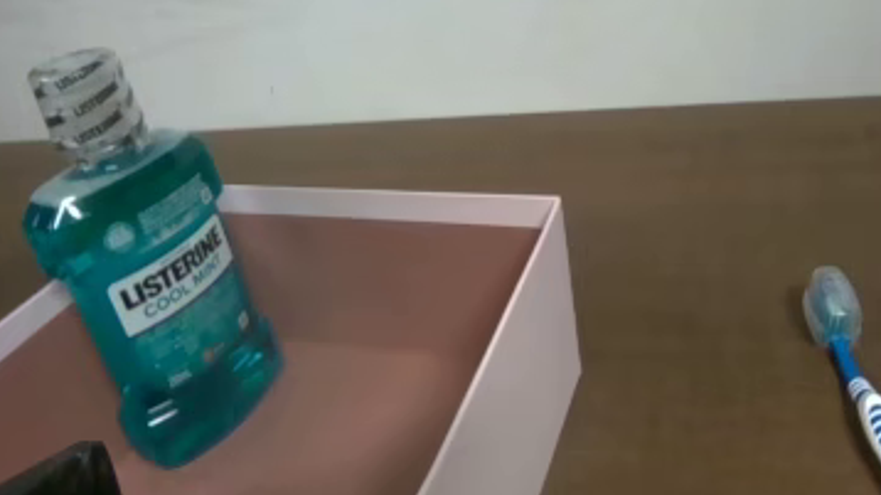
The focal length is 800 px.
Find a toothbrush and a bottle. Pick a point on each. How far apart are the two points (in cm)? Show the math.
Toothbrush: at (830, 294), depth ~ 35.8 cm
Bottle: at (124, 222), depth ~ 29.7 cm
Difference across the image ~ 29.1 cm
Depth difference = 35.8 - 29.7 = 6.1 cm
Distance = sqrt(difference across the image**2 + depth difference**2) = sqrt(29.1**2 + 6.1**2) = 29.7 cm
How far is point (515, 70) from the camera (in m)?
0.631
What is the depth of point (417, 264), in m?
0.361
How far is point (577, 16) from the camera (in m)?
0.599
